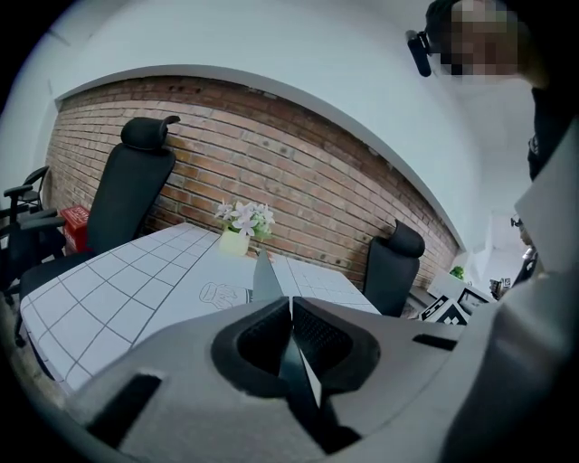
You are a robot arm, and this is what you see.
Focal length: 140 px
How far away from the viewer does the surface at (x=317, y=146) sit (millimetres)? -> Approx. 599mm
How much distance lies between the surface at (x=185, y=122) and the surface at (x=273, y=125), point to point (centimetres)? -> Approx. 44.3cm
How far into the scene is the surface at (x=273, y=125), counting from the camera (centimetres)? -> Approx. 54.3cm
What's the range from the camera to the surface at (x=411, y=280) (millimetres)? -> Approx. 742mm
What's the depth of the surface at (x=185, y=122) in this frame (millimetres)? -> Approx. 458mm
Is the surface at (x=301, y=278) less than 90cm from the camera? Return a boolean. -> True
